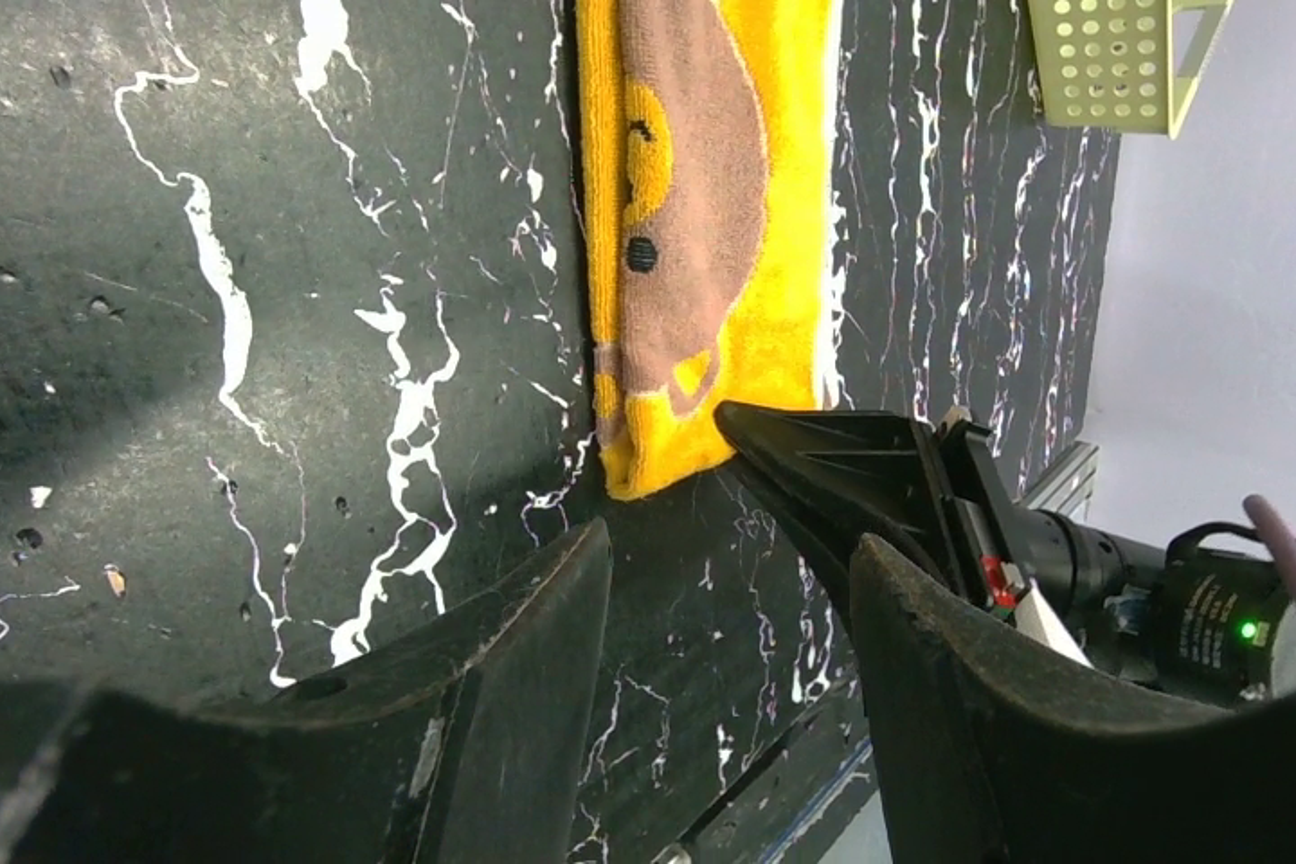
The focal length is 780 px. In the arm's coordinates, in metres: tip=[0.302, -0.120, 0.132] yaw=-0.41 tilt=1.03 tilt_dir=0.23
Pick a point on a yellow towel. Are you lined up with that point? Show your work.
Yellow towel: at (702, 143)
Spot straight below the gripper: (397, 423)
Error right in the picture ~ 0.109 m
Error up in the picture ~ 0.075 m
Picture right, in the arm's axes = (cos(yaw), sin(yaw)) = (cos(-0.41), sin(-0.41)) = (0.917, -0.399)
Picture up, in the arm's axes = (-sin(yaw), cos(yaw)) = (0.399, 0.917)
Move = error right * picture right + error up * picture up = 0.109 * (0.917, -0.399) + 0.075 * (0.399, 0.917) = (0.130, 0.025) m
New position = tip + move = (0.302, -0.120) + (0.130, 0.025) = (0.432, -0.095) m
Length of the move = sqrt(0.130**2 + 0.025**2) = 0.132 m
Lined up (within 0.02 m)? 0.132 >= 0.02, so no
